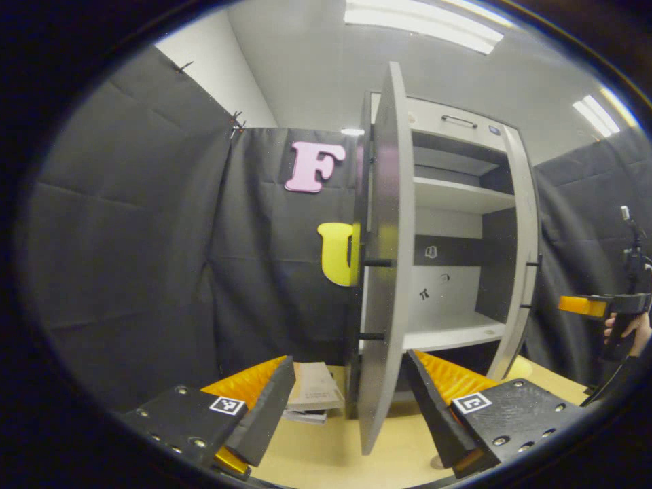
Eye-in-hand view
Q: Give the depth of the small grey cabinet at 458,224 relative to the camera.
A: 72.2 centimeters
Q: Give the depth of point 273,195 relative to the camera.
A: 103.1 centimeters
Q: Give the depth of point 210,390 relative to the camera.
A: 8.0 centimeters
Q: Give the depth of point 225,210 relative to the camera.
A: 96.6 centimeters
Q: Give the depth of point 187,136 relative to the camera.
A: 70.1 centimeters
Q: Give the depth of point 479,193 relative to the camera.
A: 47.3 centimeters
